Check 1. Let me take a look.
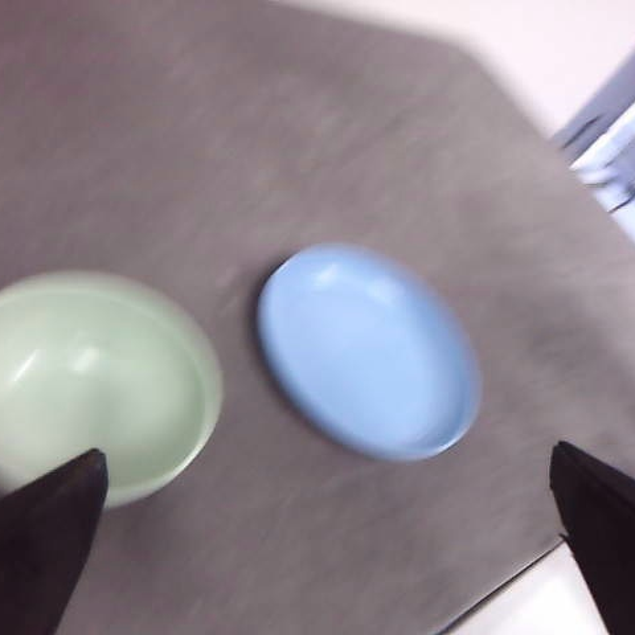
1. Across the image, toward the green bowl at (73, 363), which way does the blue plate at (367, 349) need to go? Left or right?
Left.
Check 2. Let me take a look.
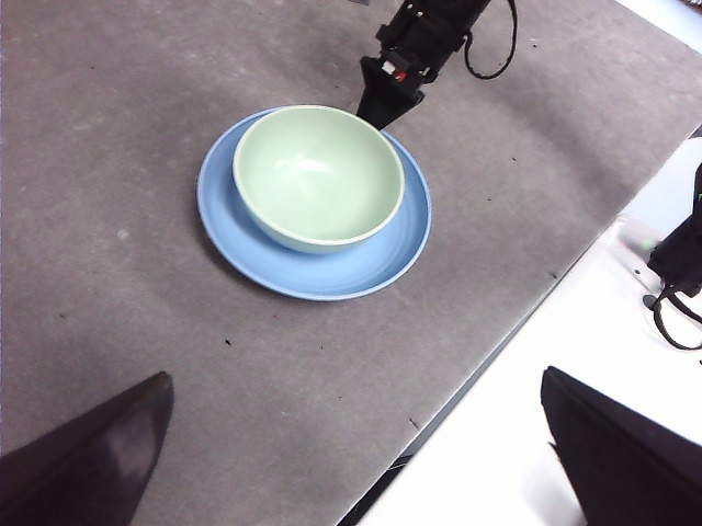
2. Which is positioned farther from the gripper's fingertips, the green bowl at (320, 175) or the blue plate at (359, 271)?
The green bowl.
